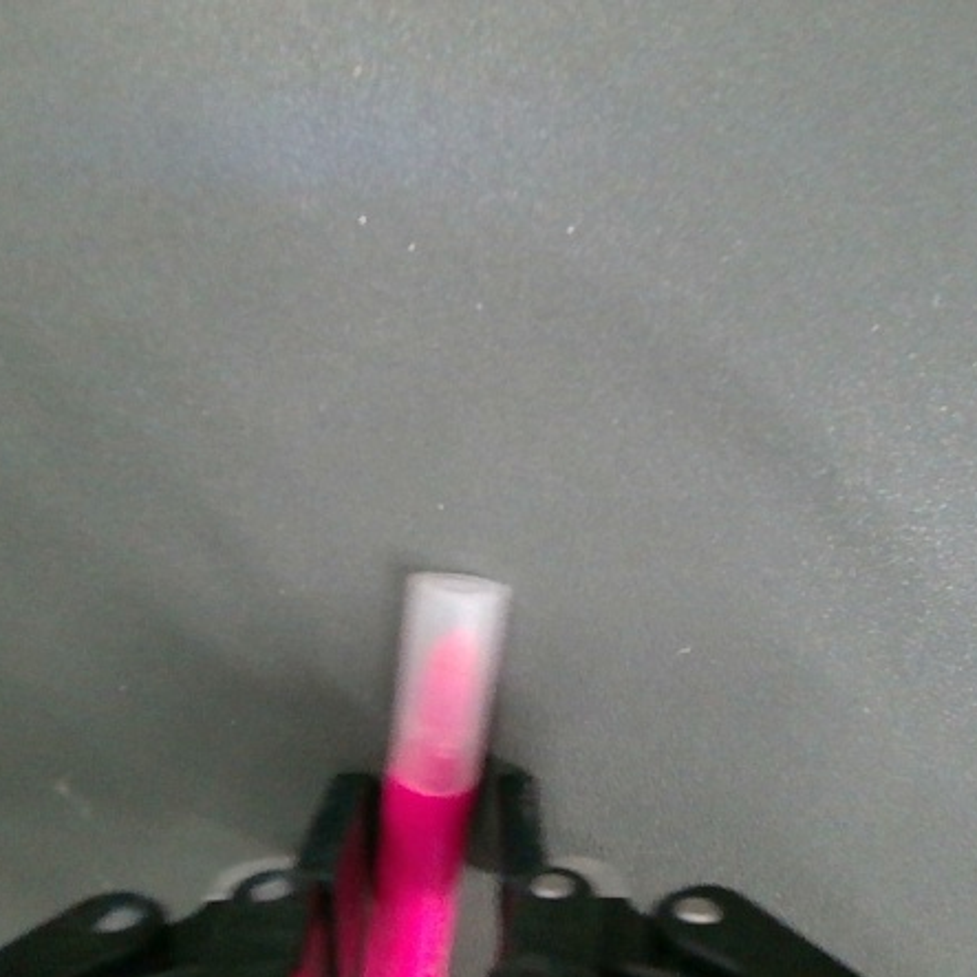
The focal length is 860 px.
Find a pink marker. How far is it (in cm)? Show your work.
Pixel: (426, 872)
Opposite edges: (381, 812), (469, 825)
Span in the image = sqrt((469 - 381)**2 + (825 - 812)**2) = 89 px
True span ~ 1.5 cm
Distance = focal length * true span / span in the image = 860 * 1.5 / 89 = 14.5 cm
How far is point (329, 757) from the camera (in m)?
0.156
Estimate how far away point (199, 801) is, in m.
0.158
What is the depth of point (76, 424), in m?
0.146
